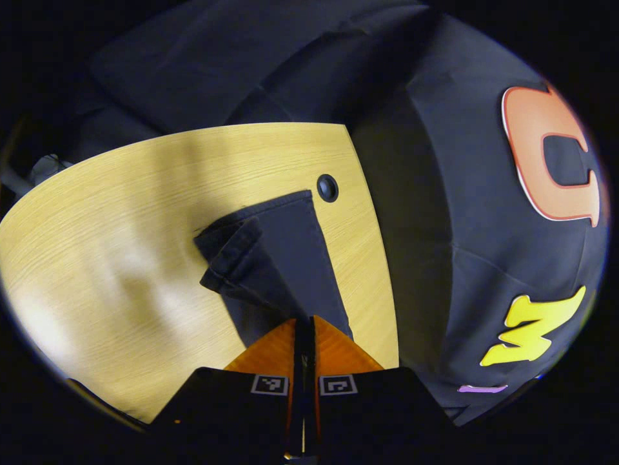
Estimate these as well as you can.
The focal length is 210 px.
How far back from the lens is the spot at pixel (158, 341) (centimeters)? 15.8
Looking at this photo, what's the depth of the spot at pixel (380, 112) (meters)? 0.331
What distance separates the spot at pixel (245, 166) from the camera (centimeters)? 26.0
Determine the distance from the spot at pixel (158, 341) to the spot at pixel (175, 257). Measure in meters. 0.120
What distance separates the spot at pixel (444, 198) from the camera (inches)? 12.5
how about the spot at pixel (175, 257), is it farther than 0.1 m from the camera Yes.
